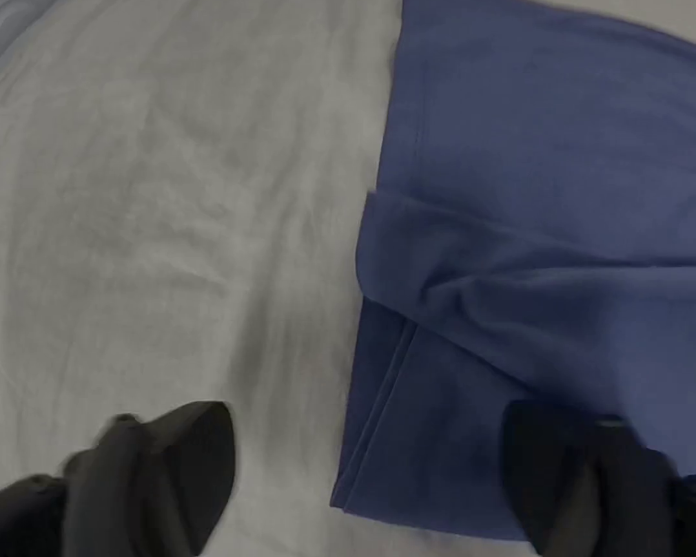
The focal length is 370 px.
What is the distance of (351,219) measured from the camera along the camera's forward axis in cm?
15.7

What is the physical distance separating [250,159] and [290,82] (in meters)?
0.063

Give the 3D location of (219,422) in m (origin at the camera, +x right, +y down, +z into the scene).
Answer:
(-0.039, 0.044, 0.102)

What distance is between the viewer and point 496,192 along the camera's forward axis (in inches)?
5.94

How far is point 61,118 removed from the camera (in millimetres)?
250

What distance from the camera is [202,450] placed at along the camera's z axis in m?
0.087

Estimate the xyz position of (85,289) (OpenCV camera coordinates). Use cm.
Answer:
(-14.4, 1.0, 16.9)

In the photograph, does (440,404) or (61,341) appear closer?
(440,404)

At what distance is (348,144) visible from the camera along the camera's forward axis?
0.174 m

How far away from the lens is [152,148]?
0.202 m

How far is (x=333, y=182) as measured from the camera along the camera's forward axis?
16.7 cm

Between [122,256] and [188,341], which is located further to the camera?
[122,256]

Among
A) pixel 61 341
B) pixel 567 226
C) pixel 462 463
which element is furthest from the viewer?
pixel 61 341

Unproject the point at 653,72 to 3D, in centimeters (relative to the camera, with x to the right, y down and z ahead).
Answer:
(21.2, -13.8, 16.5)

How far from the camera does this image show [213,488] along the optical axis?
88mm

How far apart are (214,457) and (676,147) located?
262mm

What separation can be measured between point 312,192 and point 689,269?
184 millimetres

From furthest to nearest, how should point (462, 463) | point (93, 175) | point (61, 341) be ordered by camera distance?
point (93, 175) > point (61, 341) > point (462, 463)

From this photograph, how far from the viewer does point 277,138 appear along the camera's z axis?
18.4cm

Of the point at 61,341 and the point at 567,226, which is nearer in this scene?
the point at 567,226

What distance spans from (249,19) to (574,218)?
28.6 centimetres
